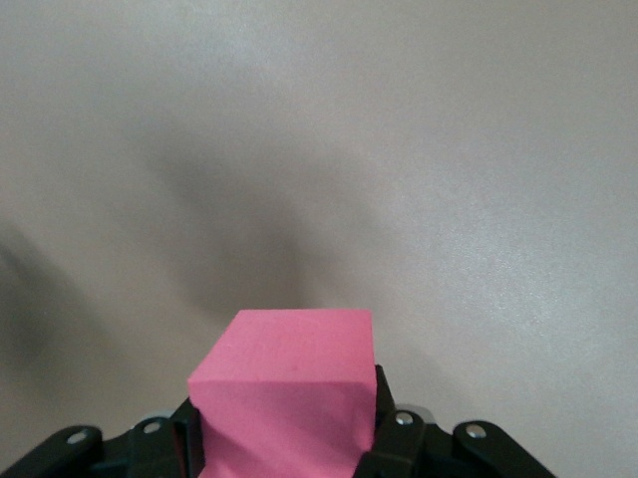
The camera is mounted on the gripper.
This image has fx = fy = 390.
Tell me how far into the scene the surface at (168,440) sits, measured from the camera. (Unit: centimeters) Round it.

Roughly 10 cm.

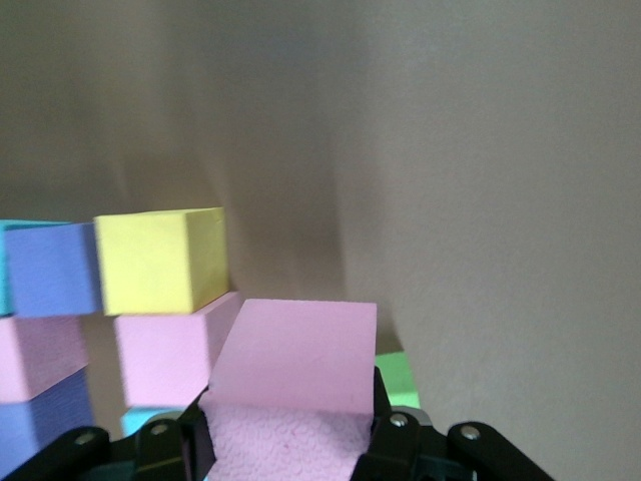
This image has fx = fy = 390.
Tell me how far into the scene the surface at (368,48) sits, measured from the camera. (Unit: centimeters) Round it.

Roughly 26 cm.

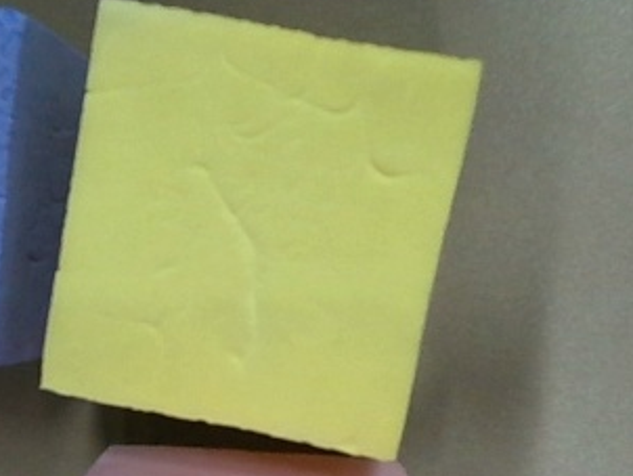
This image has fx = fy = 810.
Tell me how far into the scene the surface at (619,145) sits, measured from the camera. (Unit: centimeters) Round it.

Roughly 18 cm.

